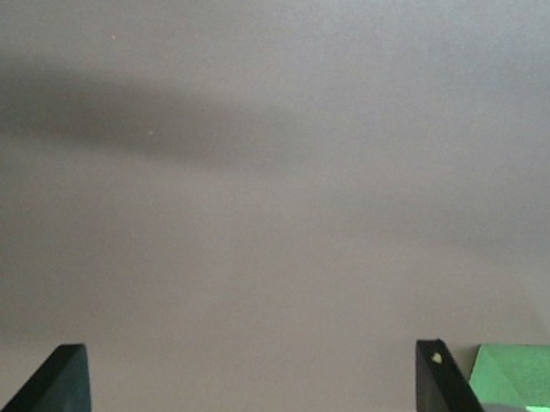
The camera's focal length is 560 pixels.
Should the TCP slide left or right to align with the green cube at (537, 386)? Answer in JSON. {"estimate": "right"}
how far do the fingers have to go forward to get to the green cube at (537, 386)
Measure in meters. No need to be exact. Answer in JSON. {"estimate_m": 0.18}
